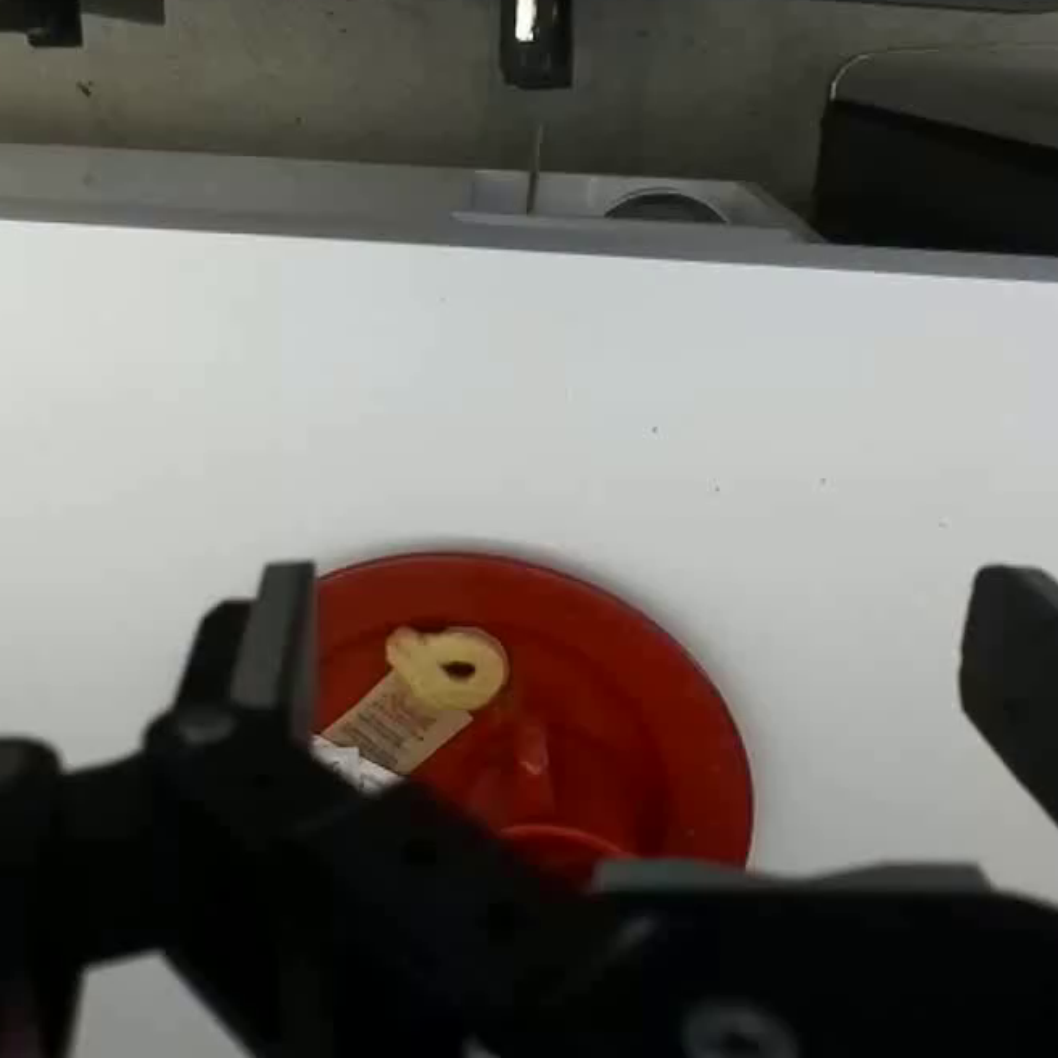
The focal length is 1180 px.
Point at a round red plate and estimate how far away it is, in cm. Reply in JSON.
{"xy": [607, 714], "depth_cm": 53.5}
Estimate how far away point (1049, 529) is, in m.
0.483
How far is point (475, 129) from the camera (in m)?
1.258
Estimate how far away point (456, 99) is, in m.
1.248
